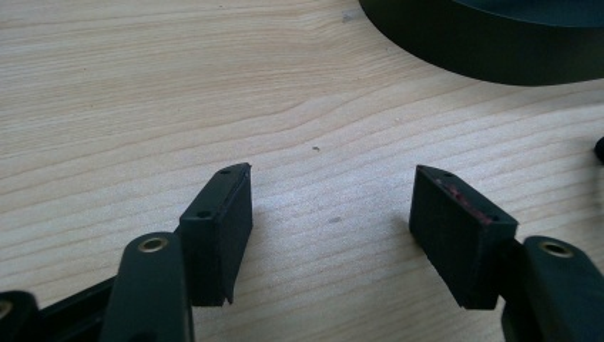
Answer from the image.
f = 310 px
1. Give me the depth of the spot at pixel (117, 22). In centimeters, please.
16.4 cm
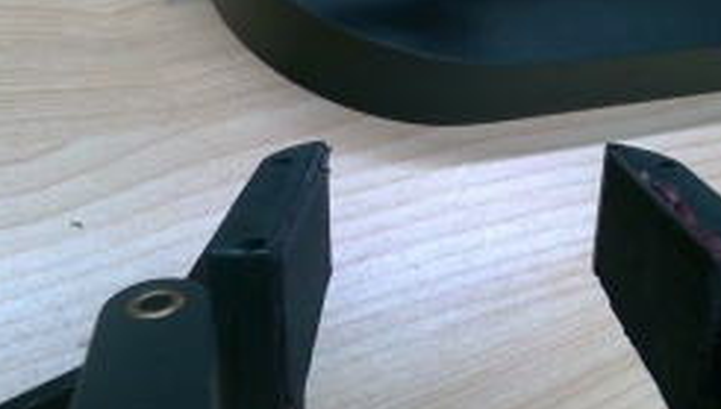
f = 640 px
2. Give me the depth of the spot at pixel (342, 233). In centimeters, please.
17.5 cm
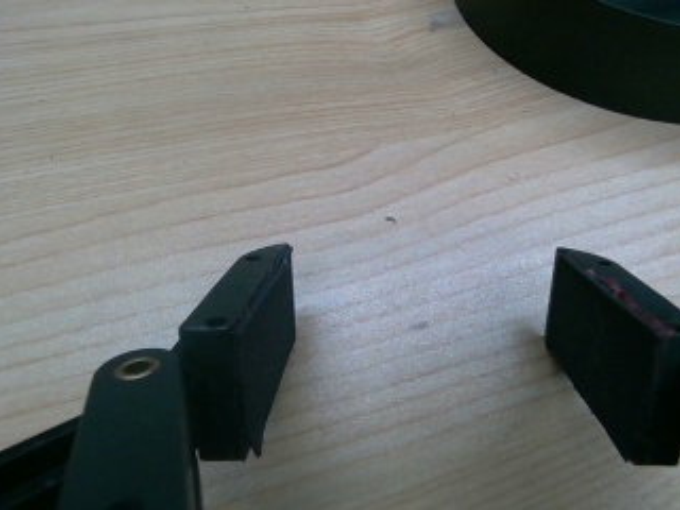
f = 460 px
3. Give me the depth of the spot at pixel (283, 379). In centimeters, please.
10.3 cm
